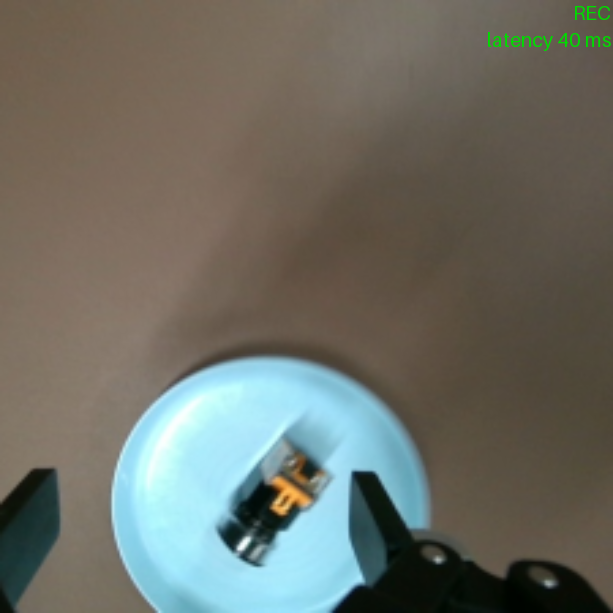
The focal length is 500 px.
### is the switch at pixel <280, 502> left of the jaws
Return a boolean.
false

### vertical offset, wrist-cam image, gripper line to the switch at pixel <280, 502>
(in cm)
5.1 centimetres down

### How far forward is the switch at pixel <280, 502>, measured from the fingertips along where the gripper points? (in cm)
10.1 centimetres

